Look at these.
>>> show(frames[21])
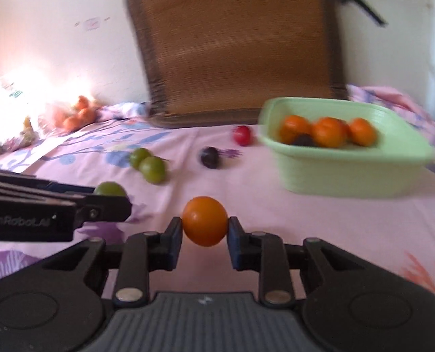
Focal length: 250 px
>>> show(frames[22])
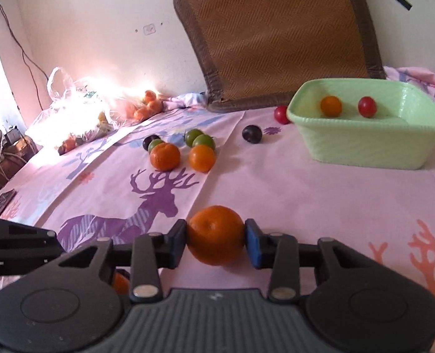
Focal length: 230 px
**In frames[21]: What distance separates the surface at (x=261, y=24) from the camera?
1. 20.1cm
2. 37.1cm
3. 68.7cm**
2

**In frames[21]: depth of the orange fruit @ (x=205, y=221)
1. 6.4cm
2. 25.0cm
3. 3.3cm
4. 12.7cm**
4

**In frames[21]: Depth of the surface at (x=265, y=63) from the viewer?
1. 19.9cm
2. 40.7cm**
2

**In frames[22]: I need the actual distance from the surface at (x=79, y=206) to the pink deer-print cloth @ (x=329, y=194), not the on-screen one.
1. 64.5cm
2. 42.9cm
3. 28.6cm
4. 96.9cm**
3

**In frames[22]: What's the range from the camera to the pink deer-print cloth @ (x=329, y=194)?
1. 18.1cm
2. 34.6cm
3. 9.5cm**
1

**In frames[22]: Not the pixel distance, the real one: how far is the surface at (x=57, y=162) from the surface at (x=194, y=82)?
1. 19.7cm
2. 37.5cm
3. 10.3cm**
2

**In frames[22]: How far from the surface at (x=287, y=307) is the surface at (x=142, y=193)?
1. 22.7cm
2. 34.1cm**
1

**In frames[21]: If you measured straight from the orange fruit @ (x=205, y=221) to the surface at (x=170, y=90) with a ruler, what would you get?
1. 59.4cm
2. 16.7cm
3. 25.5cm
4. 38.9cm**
4

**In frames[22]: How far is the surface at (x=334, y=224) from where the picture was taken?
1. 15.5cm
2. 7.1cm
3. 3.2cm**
1

